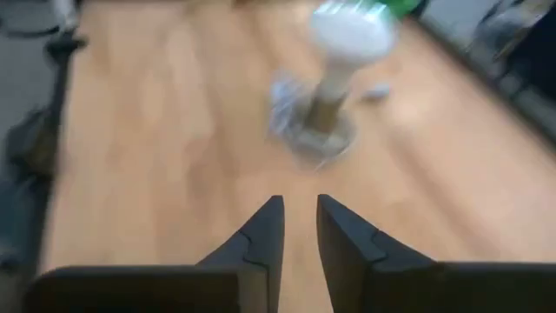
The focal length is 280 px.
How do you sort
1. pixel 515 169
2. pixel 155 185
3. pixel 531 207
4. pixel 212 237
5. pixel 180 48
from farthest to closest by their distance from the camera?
pixel 180 48
pixel 515 169
pixel 531 207
pixel 155 185
pixel 212 237

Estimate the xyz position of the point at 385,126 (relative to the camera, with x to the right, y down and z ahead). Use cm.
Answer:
(17.0, -4.9, 43.4)

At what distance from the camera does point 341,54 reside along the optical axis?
0.275 metres

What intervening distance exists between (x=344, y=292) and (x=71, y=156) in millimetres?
389

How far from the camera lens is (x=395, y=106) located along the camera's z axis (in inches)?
18.25

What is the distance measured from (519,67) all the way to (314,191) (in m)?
2.502

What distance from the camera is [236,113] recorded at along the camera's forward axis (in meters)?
0.420

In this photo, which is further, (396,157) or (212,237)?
(396,157)

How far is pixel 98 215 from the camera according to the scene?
311 mm

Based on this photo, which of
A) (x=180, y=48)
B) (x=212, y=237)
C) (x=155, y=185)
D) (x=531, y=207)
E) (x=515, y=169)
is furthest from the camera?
(x=180, y=48)

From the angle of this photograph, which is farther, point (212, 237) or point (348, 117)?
point (348, 117)

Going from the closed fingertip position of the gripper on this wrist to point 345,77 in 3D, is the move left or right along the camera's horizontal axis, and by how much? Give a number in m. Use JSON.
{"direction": "right", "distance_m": 0.070}

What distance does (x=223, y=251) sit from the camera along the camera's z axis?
6.3cm

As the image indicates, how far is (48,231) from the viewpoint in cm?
29.6

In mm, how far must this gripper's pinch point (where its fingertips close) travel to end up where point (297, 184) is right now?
251

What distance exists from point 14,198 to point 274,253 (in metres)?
0.378

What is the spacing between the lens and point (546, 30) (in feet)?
6.216

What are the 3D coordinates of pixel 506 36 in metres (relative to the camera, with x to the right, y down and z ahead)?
(1.929, -1.016, 2.334)

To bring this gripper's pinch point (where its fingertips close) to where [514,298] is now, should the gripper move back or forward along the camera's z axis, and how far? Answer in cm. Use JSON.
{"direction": "back", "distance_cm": 7.3}

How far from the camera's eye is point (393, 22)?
0.625 metres

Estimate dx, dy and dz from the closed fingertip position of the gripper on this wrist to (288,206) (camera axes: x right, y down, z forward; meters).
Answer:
(0.005, 0.040, 0.232)

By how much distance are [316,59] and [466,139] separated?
0.281 metres

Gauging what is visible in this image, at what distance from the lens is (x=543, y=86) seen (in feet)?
6.562

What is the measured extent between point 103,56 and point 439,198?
1.833 ft

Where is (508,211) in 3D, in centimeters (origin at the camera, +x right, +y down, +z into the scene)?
(30.7, 7.0, 36.7)

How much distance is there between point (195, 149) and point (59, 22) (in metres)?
0.393

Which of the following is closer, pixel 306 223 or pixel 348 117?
pixel 306 223
